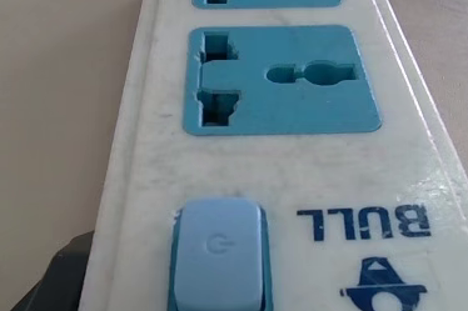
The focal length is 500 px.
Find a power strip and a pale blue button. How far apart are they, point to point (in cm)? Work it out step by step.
Power strip: at (299, 306), depth ≈ 6.0 cm
Pale blue button: at (219, 237), depth ≈ 6.3 cm
Offset across the image ≈ 1.3 cm
Depth offset = 6.3 - 6.0 = 0.3 cm
Straight-line distance = √(offset across the image² + depth offset²) = √(1.3² + 0.3²) = 1.3 cm
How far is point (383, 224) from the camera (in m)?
0.066
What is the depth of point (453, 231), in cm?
6.5
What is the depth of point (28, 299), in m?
0.071
